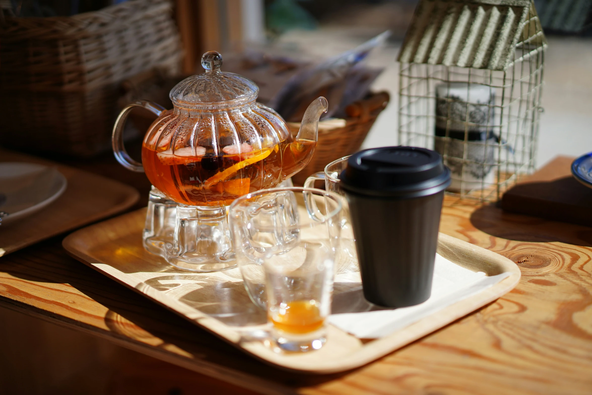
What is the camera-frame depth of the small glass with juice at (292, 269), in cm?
47.5
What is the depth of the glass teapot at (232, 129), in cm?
58.5
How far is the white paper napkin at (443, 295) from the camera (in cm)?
48.8
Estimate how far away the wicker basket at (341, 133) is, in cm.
81.3
